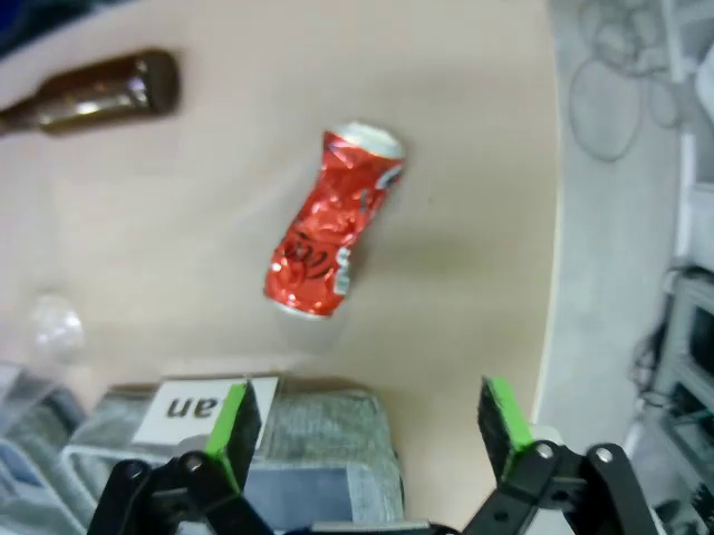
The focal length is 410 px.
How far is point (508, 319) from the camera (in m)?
0.296
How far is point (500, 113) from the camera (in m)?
0.252
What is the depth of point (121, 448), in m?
0.257
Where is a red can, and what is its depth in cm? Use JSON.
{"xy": [331, 222], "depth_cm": 25.0}
